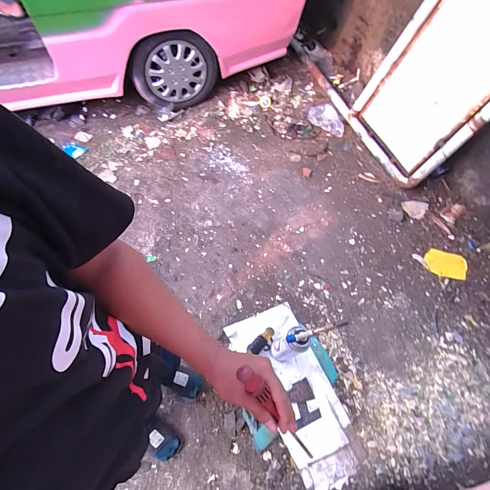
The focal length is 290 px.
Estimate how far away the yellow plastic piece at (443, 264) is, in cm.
153.7
